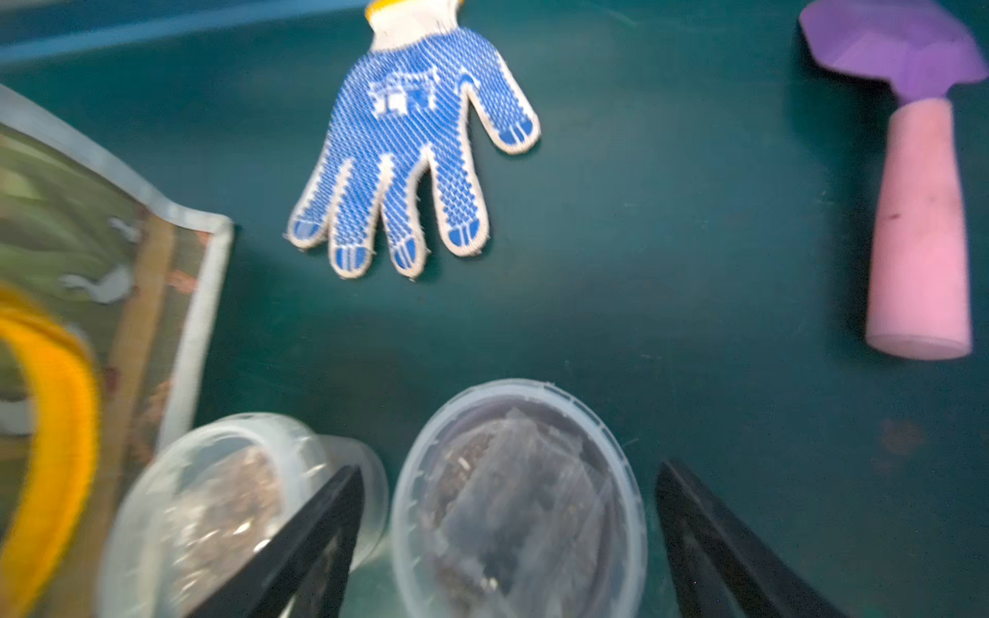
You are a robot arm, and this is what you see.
### If you stuck a marker halfway between the purple spade at (901,41) and the blue-dotted glove at (427,67), which side of the marker would the blue-dotted glove at (427,67) be on, left or right? Return JSON.
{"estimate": "left"}

### If the photo were rotated 180 degrees, would the blue-dotted glove at (427,67) be to the right or left of the purple spade at (901,41)? Return JSON.
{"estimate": "right"}

